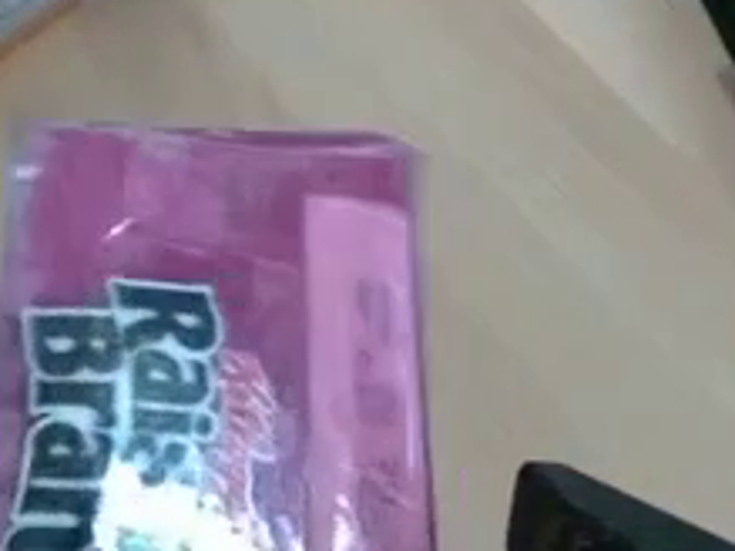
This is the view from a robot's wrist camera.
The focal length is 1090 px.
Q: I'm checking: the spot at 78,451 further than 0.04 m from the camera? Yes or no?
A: Yes.
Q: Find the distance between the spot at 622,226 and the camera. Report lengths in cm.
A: I'd estimate 28.0 cm.
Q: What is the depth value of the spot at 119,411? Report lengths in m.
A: 0.095 m from the camera.
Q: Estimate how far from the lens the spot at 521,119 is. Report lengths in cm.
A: The camera is 28.5 cm from the spot at 521,119.
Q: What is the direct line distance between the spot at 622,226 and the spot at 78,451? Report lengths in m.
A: Roughly 0.207 m in a straight line.
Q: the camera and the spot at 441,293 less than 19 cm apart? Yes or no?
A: No.
